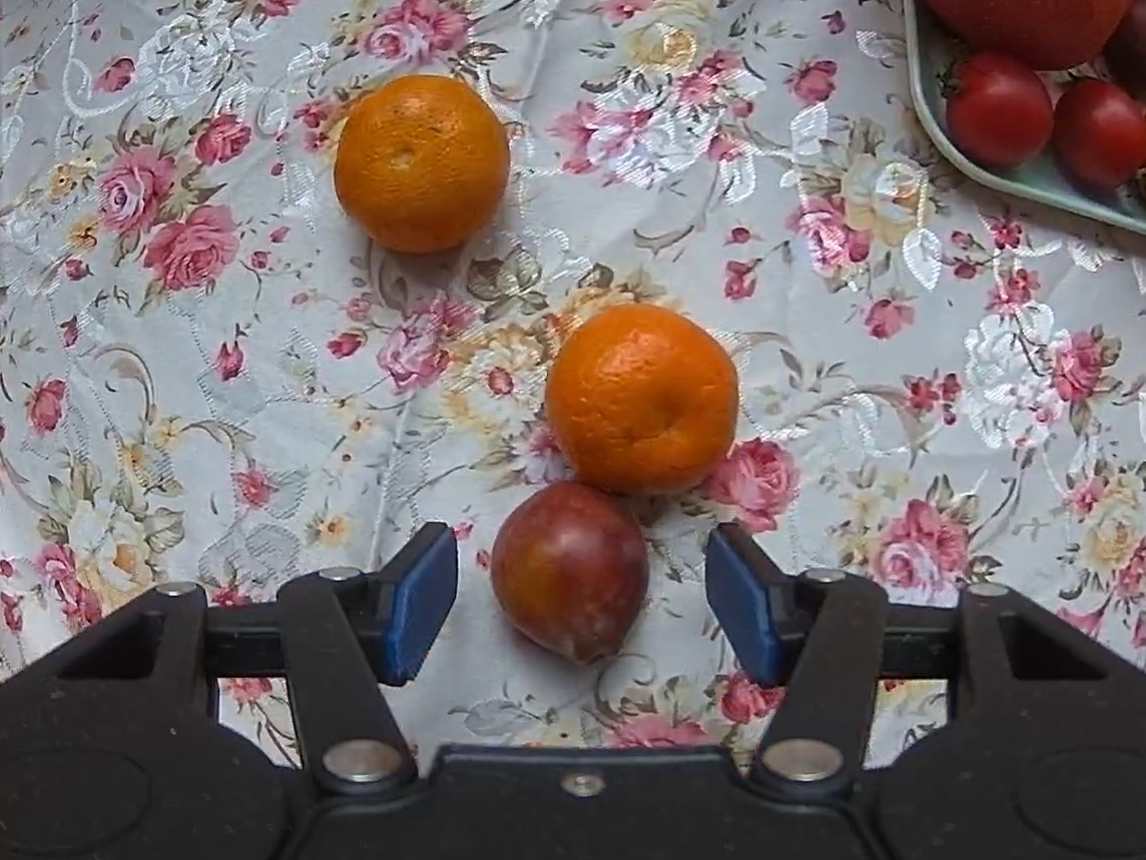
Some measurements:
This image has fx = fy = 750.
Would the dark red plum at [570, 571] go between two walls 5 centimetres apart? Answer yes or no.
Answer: Yes
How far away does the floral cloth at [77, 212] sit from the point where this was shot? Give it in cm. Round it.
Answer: Approx. 19 centimetres
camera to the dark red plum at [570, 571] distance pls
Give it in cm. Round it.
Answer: Approx. 15 centimetres
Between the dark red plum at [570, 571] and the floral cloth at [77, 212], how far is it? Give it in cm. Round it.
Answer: Approx. 18 centimetres
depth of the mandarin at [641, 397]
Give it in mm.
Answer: Approx. 155 millimetres
